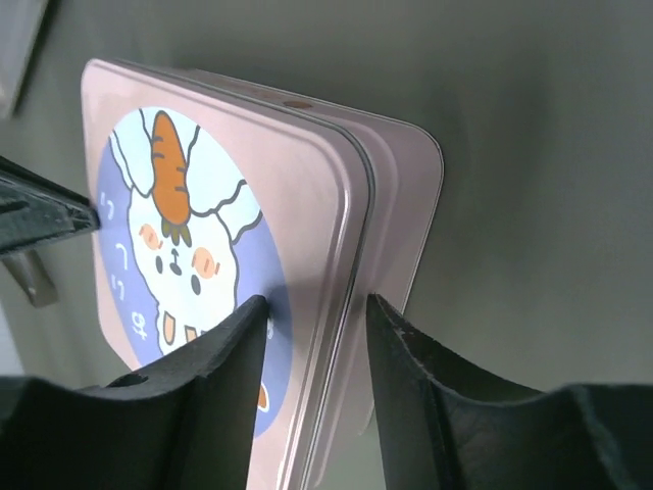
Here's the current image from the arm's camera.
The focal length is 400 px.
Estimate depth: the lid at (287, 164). 12.7 cm
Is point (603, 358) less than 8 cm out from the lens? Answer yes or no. No
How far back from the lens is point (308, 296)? 13.5 cm
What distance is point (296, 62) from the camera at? 19.6 cm
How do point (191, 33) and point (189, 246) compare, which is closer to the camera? Point (189, 246)
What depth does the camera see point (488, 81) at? 14.8 cm
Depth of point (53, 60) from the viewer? 33.6 cm
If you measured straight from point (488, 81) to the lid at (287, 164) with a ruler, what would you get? 8.4 cm
